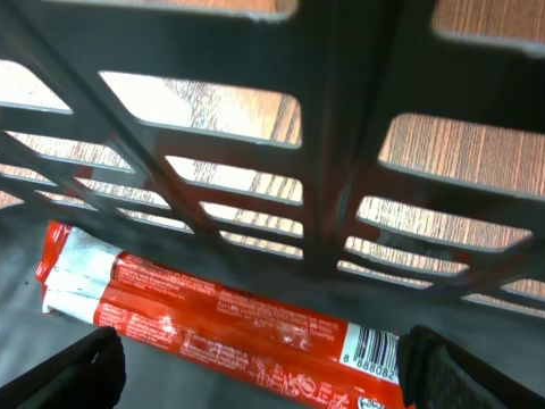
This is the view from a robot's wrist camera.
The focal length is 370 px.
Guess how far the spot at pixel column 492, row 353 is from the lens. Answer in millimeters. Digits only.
116
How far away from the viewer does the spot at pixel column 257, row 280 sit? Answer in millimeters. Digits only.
124
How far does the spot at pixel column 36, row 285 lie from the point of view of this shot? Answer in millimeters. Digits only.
143
